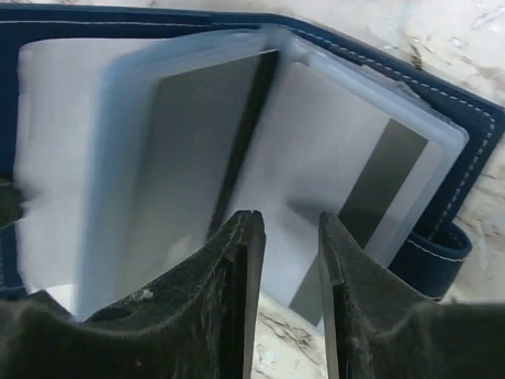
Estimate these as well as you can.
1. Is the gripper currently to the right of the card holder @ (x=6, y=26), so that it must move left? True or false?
true
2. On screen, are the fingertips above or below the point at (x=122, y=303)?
above
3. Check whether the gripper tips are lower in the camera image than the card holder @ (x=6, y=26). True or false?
true
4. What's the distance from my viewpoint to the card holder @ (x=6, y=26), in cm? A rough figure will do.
roughly 10 cm
